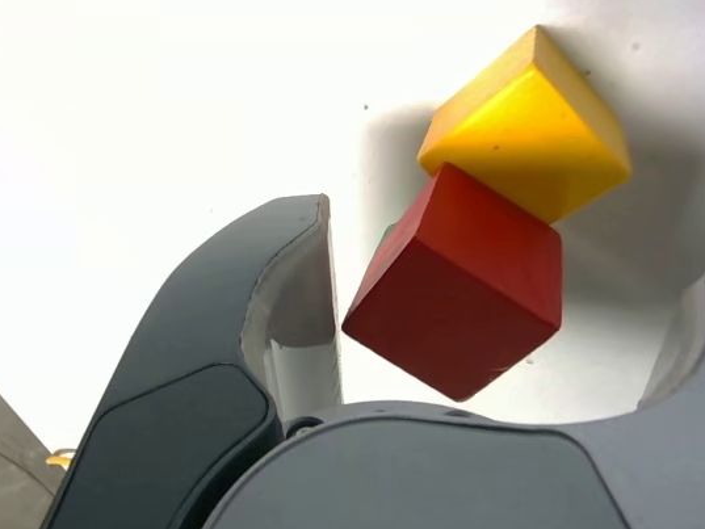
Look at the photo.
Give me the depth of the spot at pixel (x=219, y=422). 6.7 centimetres
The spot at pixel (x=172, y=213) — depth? 24.6 centimetres
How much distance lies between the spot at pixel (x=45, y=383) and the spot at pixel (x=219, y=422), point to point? 42.0 centimetres
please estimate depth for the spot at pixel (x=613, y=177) 13.6 centimetres
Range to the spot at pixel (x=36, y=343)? 37.0 centimetres
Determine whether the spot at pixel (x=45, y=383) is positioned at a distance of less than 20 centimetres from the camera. nope
